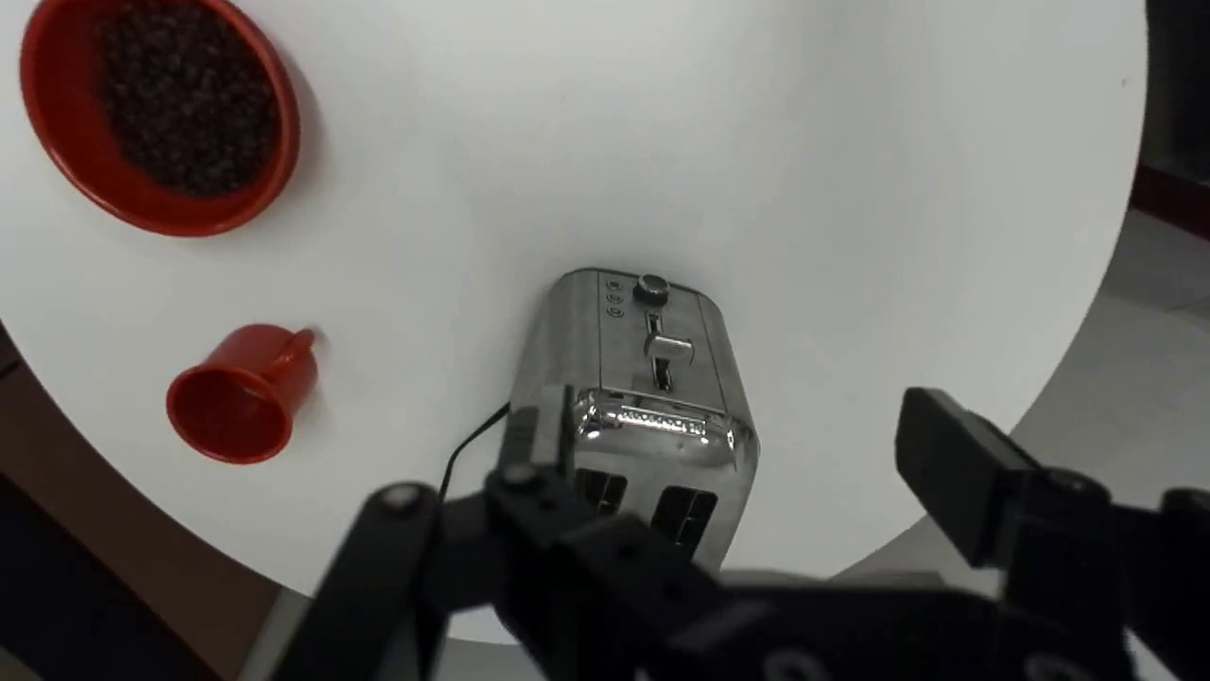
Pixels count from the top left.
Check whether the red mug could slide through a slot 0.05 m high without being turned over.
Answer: no
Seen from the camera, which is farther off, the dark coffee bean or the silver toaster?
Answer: the dark coffee bean
